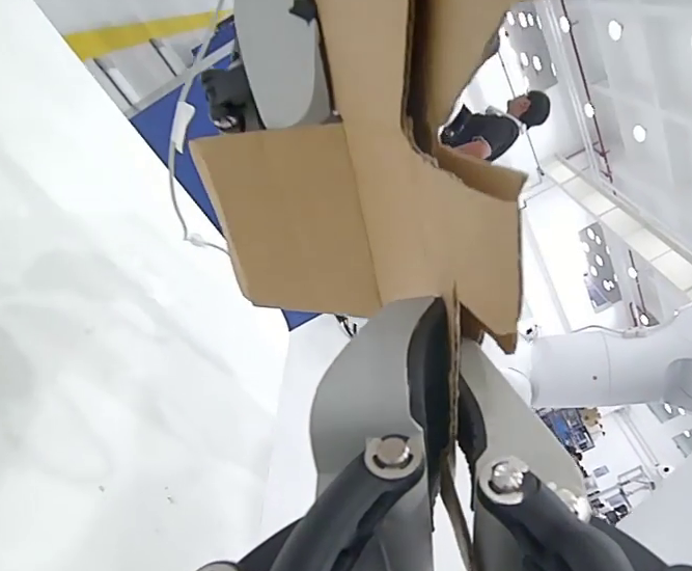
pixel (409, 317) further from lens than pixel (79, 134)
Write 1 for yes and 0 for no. 0
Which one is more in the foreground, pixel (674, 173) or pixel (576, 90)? pixel (674, 173)
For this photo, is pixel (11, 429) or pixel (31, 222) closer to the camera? pixel (11, 429)
